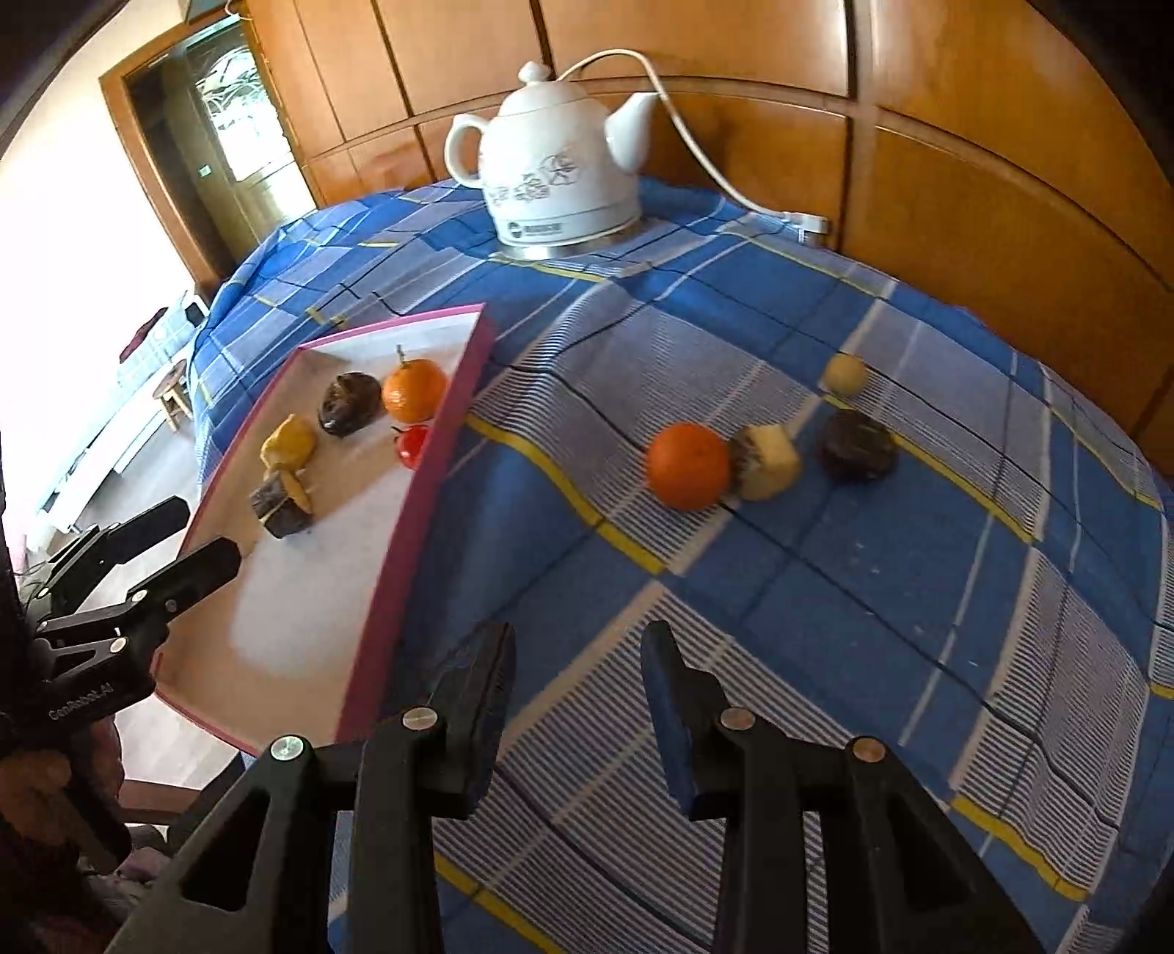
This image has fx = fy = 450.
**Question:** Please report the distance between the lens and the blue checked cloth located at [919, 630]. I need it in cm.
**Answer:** 15.9 centimetres

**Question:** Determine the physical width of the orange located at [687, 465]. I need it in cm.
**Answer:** 3.7 centimetres

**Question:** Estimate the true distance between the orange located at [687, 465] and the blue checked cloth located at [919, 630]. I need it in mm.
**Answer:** 137 millimetres

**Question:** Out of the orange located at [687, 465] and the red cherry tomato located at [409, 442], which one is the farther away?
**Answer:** the red cherry tomato

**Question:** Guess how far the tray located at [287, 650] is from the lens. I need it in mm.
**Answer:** 197 millimetres

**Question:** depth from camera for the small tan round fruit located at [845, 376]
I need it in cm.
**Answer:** 22.6 centimetres

